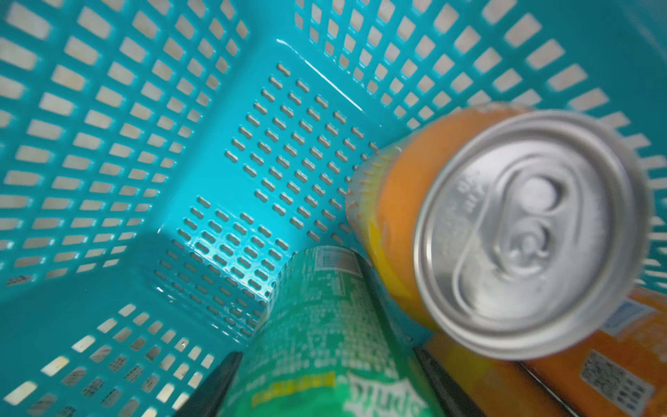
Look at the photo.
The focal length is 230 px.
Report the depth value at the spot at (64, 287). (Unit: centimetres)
12.7 centimetres
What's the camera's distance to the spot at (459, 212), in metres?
0.057 metres
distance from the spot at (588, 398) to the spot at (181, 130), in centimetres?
24.2 centimetres
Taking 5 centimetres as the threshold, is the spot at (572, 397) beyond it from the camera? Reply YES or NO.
YES
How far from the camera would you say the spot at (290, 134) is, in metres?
0.160 metres
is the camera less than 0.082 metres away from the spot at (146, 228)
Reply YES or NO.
NO
